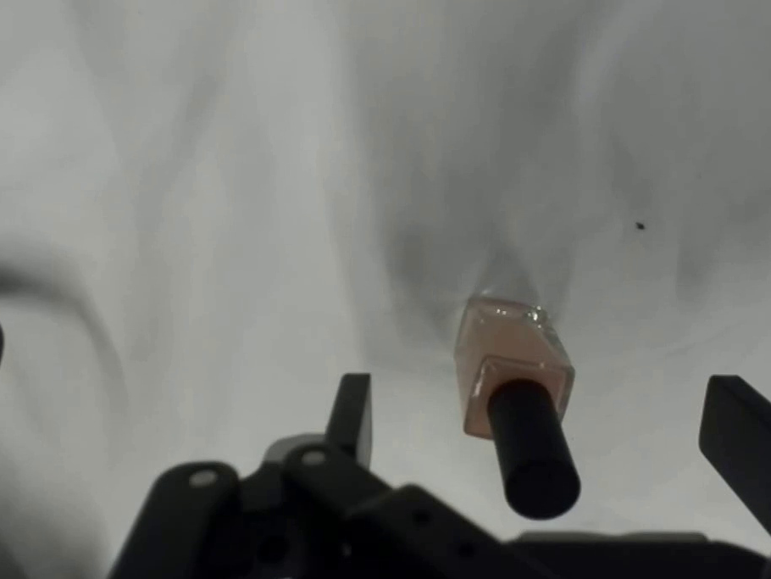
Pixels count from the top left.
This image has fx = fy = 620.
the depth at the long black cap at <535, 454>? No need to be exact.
It's about 5 in away.
